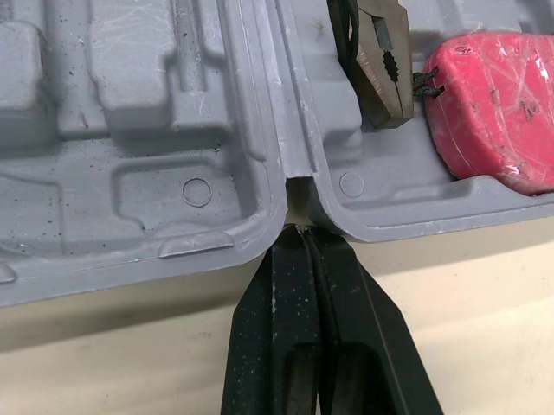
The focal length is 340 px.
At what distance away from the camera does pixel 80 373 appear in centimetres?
8.4

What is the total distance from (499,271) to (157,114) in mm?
126

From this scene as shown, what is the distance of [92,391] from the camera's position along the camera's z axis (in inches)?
3.31

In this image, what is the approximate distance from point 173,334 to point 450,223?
0.081 metres

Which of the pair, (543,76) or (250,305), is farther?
(543,76)

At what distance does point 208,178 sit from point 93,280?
0.040 metres

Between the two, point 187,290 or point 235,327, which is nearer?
point 235,327

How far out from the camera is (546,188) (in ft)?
0.335

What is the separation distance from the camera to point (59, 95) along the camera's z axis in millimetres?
83

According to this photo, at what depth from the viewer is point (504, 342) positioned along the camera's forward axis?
116 millimetres

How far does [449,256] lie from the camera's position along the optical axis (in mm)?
117

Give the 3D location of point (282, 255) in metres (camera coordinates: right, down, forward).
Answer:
(0.001, 0.010, 0.079)

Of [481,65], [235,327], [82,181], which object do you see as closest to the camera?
[235,327]

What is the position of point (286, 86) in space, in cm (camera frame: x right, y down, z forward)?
(0.3, -3.3, 8.8)

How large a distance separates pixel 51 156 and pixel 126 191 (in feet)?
0.065

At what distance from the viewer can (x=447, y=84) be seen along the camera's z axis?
0.107 m

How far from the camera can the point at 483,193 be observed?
0.100m

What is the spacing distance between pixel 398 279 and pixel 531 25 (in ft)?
0.394

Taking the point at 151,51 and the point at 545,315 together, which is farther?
the point at 545,315

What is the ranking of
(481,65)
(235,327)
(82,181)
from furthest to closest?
(481,65)
(82,181)
(235,327)

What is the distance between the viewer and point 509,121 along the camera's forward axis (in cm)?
10.3

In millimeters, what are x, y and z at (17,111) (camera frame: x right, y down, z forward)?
(-57, -22, 73)

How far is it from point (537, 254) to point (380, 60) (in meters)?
0.097
